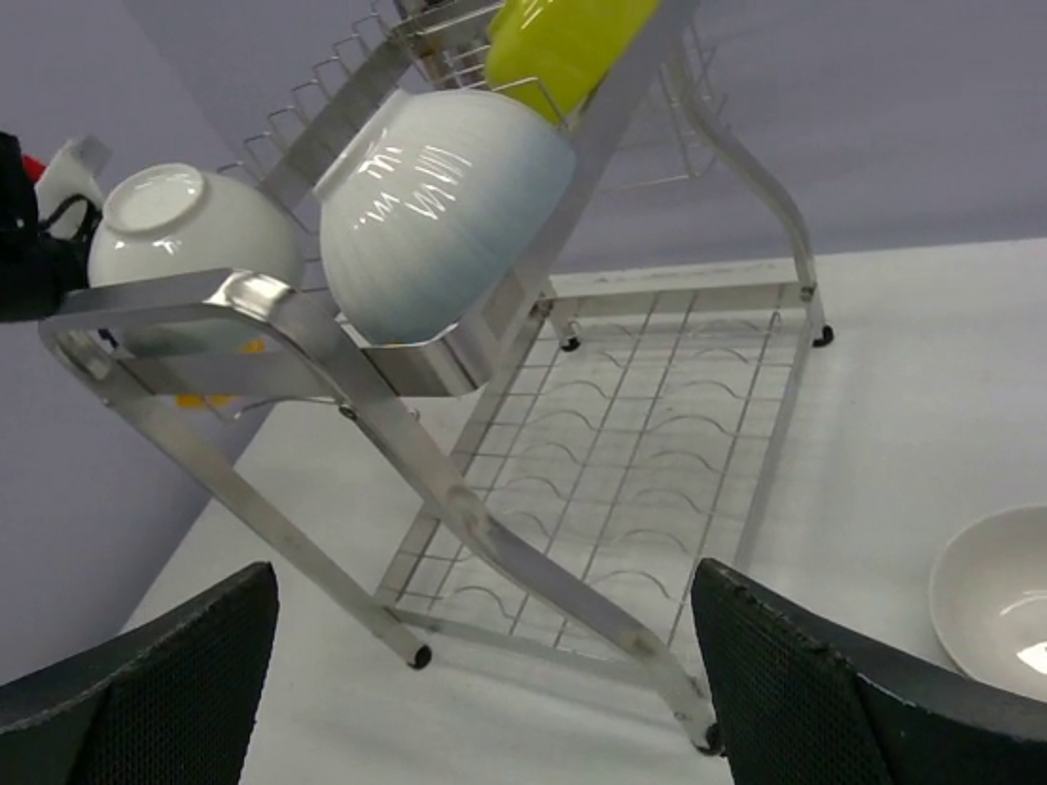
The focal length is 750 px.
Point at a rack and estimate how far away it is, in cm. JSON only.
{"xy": [621, 439], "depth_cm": 64.3}
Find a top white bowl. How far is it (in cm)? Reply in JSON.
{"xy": [177, 218], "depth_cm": 36.8}
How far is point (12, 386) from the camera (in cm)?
79.3
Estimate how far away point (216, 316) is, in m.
0.282
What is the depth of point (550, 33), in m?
0.329
